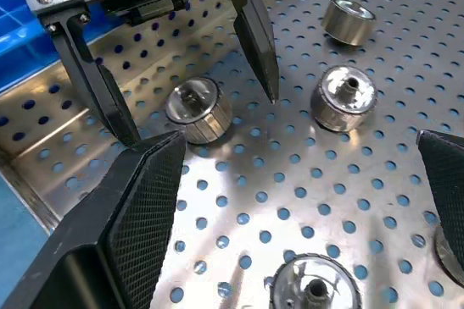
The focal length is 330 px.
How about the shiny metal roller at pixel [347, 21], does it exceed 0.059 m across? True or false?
false
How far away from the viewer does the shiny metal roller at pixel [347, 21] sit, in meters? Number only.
0.238
